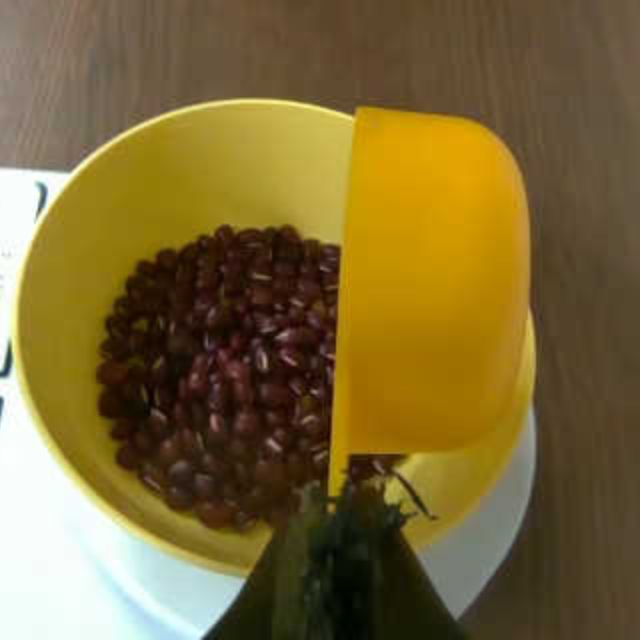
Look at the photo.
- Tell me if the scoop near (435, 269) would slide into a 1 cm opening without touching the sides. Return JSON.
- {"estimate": false}
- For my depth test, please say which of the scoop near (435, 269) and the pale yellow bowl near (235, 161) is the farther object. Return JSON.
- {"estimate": "pale yellow bowl"}
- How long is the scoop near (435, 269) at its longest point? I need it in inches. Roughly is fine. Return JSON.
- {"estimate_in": 2}
